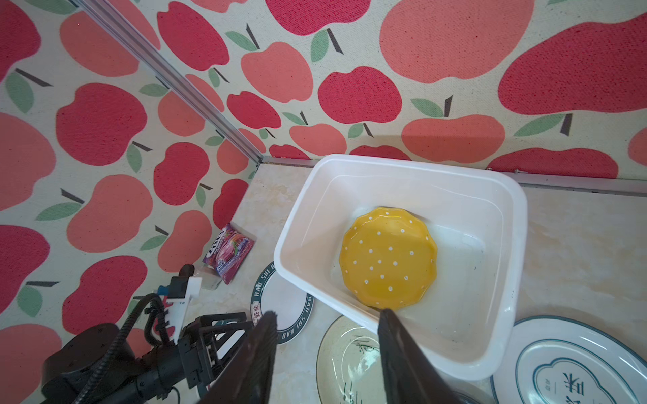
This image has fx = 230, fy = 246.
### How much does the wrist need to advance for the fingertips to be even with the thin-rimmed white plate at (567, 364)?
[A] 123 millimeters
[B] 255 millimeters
A

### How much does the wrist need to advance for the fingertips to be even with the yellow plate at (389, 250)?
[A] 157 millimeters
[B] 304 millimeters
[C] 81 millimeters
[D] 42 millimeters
B

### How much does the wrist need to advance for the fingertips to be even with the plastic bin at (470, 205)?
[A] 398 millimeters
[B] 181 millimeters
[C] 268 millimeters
C

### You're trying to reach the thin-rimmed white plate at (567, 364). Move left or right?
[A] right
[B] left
A

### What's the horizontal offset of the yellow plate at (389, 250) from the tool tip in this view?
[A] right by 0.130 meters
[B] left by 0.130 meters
A

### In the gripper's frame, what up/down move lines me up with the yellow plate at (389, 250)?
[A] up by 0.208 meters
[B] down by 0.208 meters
B

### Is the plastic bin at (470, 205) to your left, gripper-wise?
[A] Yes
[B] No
B

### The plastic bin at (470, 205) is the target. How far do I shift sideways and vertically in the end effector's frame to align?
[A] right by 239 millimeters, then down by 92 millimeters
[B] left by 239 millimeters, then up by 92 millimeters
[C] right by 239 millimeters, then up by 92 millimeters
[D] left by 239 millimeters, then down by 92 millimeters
A

